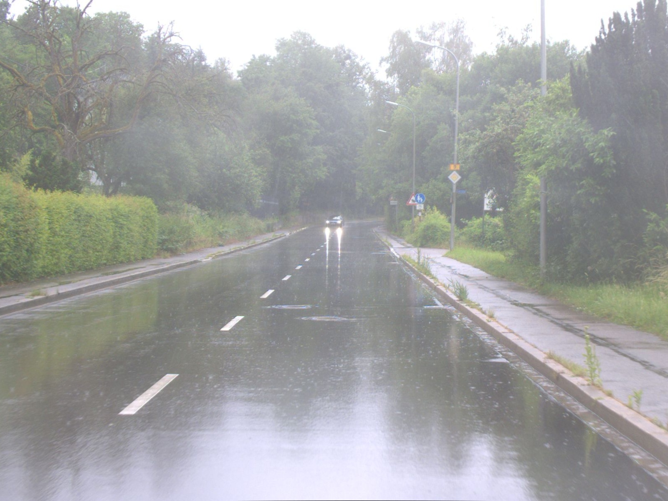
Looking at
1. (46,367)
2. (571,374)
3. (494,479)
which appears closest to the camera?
(494,479)

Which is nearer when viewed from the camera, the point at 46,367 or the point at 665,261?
the point at 665,261

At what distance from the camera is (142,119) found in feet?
216

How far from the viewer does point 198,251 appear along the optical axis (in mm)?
58436

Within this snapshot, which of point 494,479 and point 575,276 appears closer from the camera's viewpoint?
point 494,479

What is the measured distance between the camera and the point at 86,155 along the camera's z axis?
60098 millimetres

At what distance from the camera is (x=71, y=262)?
36024 millimetres

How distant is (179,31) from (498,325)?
4404cm

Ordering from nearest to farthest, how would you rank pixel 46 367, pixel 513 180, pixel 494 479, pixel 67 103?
1. pixel 494 479
2. pixel 46 367
3. pixel 513 180
4. pixel 67 103

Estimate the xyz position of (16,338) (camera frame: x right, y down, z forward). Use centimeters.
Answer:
(-656, 181, 2962)

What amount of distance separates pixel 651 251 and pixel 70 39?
3799cm

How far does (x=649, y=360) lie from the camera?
49.2 feet

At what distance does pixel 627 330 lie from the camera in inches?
730

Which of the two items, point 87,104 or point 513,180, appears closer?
point 513,180

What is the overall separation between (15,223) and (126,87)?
3336 centimetres

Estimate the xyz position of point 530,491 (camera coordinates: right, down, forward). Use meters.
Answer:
(1.13, 1.38, 8.26)

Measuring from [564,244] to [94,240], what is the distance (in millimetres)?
13953

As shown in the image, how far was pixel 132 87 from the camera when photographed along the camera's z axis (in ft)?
218

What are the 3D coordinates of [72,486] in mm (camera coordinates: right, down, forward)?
(-1497, 1337, 8196)

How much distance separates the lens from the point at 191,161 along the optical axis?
66372 mm

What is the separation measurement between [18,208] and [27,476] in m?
22.2

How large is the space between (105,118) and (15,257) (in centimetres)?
3309

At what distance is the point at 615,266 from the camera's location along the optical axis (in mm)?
26950
